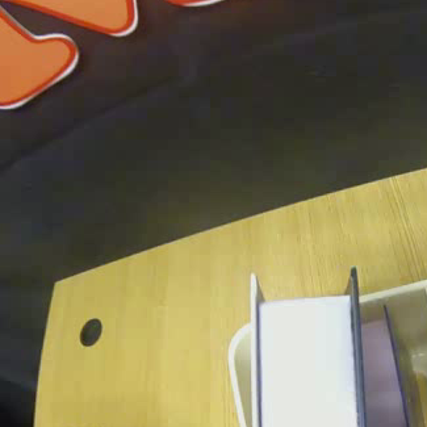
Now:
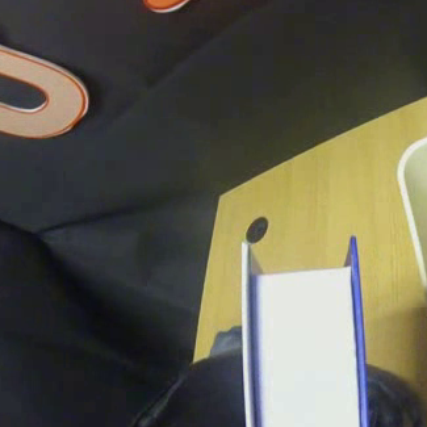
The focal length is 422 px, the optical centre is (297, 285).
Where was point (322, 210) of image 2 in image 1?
[158, 320]
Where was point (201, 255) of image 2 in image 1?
[36, 341]
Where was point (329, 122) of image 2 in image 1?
[167, 226]
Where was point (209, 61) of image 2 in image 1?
[47, 161]
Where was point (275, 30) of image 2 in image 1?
[121, 137]
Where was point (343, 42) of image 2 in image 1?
[193, 154]
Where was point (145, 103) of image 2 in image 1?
out of view
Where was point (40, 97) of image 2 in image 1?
out of view
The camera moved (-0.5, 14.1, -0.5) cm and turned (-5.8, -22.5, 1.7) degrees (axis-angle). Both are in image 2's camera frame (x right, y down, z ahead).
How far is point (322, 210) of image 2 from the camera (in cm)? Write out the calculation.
In image 1: (158, 320)
Lens distortion: too large to triangulate
Depth ≈ 67.2 cm
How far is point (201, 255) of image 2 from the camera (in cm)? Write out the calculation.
In image 1: (36, 341)
Lens distortion: too large to triangulate
Depth ≈ 107.1 cm
